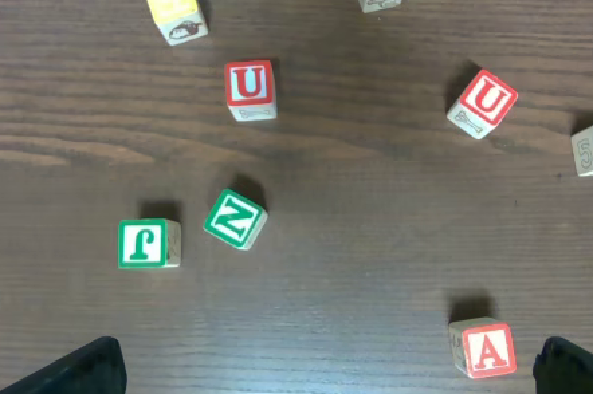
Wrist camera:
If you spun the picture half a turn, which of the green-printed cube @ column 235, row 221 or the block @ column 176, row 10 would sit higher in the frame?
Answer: The green-printed cube
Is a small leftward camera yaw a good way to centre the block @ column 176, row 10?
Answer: Yes
